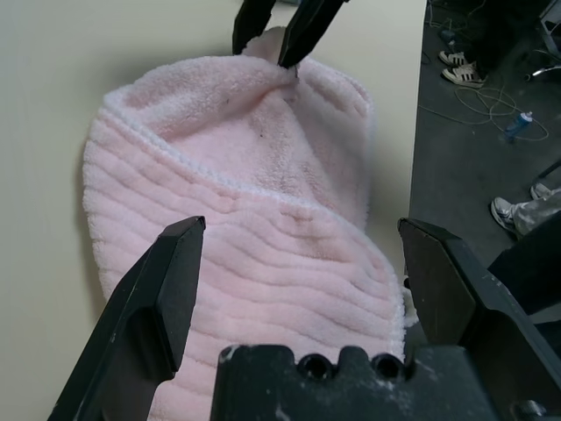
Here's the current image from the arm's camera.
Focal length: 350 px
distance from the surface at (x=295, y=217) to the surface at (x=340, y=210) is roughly 4 cm
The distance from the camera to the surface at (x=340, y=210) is 25 cm.
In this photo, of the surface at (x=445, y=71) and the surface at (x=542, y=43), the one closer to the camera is the surface at (x=445, y=71).
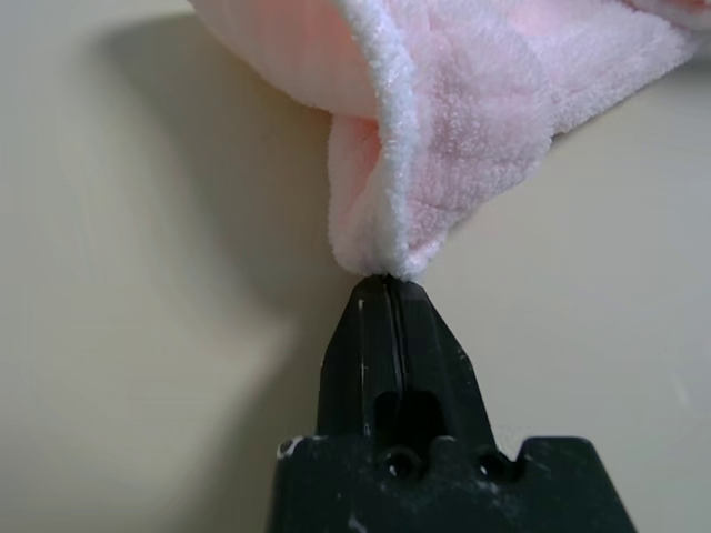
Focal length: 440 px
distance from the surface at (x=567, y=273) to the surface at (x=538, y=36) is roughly 8 cm
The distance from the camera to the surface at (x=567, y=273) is 13 cm.
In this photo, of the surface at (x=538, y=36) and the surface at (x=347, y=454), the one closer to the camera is the surface at (x=347, y=454).
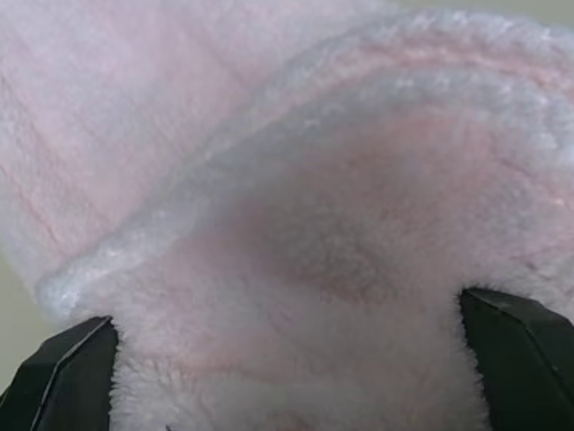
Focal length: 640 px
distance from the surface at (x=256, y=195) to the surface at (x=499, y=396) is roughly 6 cm
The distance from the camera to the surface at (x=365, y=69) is 14 cm.
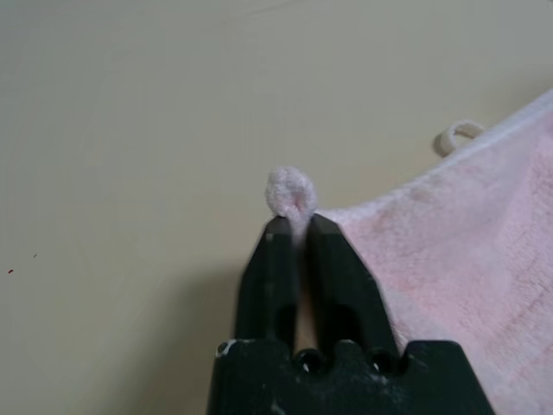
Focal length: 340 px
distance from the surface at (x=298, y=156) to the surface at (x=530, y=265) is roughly 14 cm
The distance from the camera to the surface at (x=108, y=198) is 21 cm.
